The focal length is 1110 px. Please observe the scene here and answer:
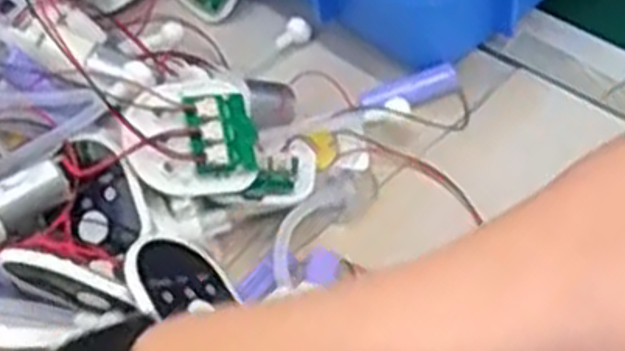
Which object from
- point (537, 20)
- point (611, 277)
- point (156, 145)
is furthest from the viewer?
point (537, 20)

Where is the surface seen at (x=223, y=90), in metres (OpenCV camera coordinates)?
(-0.039, -0.037, 0.496)

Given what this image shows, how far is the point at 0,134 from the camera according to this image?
488mm

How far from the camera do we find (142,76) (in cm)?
47.4

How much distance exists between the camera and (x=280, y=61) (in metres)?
0.61

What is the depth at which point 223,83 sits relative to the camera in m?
0.50

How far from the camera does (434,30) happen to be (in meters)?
0.56

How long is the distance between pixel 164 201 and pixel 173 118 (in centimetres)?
3.5

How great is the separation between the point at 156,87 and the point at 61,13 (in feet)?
0.29

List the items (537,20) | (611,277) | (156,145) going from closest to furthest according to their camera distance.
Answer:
1. (611,277)
2. (156,145)
3. (537,20)

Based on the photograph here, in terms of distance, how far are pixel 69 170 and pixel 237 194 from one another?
71 mm

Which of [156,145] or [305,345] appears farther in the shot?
[156,145]

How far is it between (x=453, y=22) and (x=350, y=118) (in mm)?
73

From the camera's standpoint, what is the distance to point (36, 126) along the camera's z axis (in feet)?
1.61

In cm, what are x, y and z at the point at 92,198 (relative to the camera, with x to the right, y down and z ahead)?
(-9.2, 1.0, 47.6)

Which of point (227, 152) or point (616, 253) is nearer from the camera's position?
point (616, 253)

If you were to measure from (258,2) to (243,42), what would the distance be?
1.00 inches

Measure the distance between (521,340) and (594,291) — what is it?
0.053 ft

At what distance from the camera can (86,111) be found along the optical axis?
0.48 meters

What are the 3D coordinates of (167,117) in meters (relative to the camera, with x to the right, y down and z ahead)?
(-0.061, -0.025, 0.477)

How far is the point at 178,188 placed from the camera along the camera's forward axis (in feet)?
1.57

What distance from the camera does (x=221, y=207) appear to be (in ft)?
1.60

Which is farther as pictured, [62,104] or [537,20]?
[537,20]
